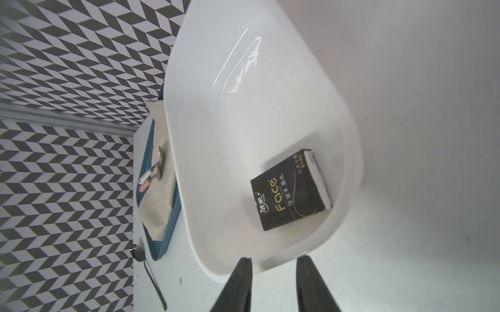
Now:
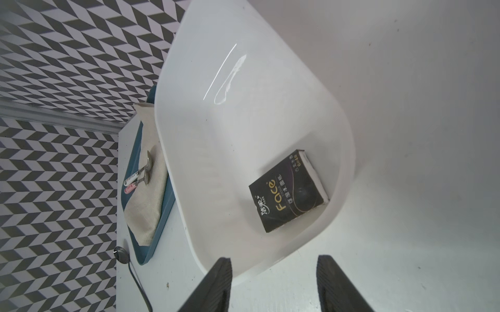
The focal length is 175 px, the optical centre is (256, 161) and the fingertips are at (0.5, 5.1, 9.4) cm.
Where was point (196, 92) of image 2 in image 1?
[206, 78]
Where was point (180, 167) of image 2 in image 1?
[186, 156]
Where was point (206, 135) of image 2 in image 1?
[216, 121]
